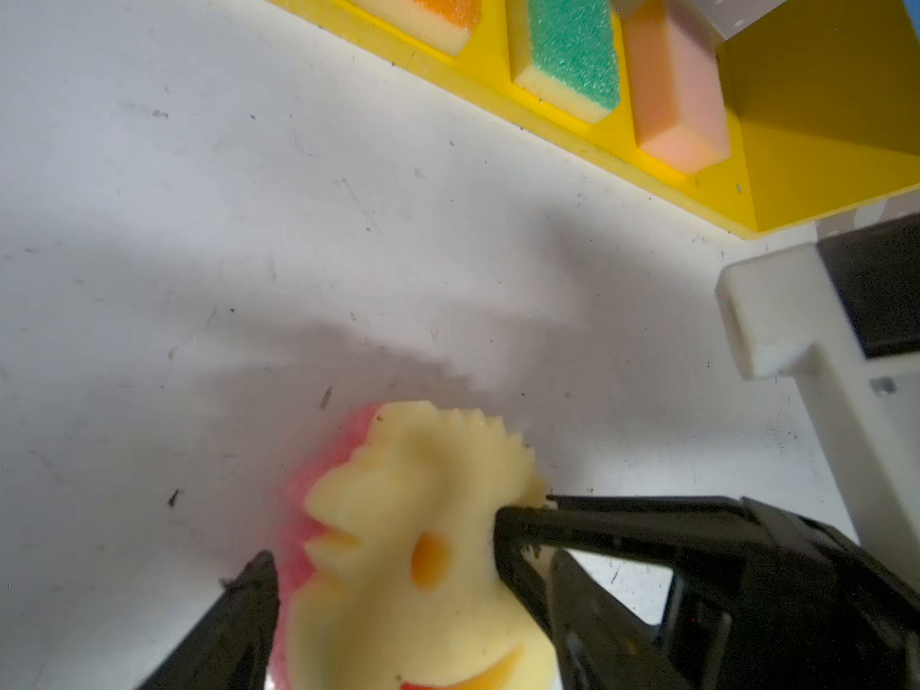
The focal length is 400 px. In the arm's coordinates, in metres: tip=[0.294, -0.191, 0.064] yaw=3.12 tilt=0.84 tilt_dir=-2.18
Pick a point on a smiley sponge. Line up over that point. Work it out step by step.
Smiley sponge: pixel (402, 620)
Where the gripper would land: (365, 548)
Offset right in the image ≈ 0.012 m
Offset up in the image ≈ -0.020 m
Image right, in the arm's axes = (cos(yaw), sin(yaw)) = (cos(3.12), sin(3.12)) = (-1.000, 0.022)
Image up, in the arm's axes = (-sin(yaw), cos(yaw)) = (-0.022, -1.000)
Move = offset right × image right + offset up × image up = 0.012 × (-1.000, 0.022) + (-0.020) × (-0.022, -1.000) = (-0.012, 0.020) m
Goal = tip + move = (0.294, -0.191) + (-0.012, 0.020) = (0.282, -0.171) m
Distance to move = √((-0.012)² + 0.020²) = 0.023 m
Lined up already (within 0.02 m)? 0.023 ≥ 0.02, so no
